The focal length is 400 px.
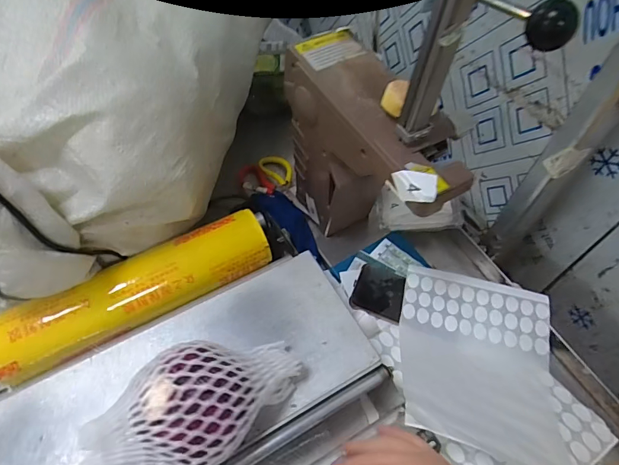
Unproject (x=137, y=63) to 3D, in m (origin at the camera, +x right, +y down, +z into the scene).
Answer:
(-0.197, -0.194, 0.458)

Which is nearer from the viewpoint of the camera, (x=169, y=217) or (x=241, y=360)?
(x=241, y=360)

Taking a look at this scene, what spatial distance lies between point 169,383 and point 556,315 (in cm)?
78.6

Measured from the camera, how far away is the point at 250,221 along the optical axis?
1.860 ft

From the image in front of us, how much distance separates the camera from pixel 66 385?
0.442m

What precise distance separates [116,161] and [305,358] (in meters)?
0.307

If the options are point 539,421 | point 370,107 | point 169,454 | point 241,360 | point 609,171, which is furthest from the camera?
point 609,171

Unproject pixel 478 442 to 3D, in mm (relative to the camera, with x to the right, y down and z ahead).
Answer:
(181, 224, 428)

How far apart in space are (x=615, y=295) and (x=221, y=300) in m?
0.661

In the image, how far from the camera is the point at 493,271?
647 mm

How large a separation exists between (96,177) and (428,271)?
0.487 m

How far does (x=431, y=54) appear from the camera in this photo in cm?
33.2

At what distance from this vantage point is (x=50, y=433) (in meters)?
0.416

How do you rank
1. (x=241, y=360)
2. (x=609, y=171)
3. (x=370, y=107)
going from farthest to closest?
1. (x=609, y=171)
2. (x=370, y=107)
3. (x=241, y=360)

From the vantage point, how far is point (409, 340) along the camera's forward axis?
0.545 metres

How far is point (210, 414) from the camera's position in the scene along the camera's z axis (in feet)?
1.129

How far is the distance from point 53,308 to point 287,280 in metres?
0.291

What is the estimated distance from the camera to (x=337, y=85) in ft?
1.511

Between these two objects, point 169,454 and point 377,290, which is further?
point 377,290

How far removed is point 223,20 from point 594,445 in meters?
0.739

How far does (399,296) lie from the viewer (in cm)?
60.5

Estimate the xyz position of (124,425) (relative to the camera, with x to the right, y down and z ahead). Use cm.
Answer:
(-15.5, 16.1, 33.4)

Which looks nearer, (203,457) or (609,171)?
(203,457)
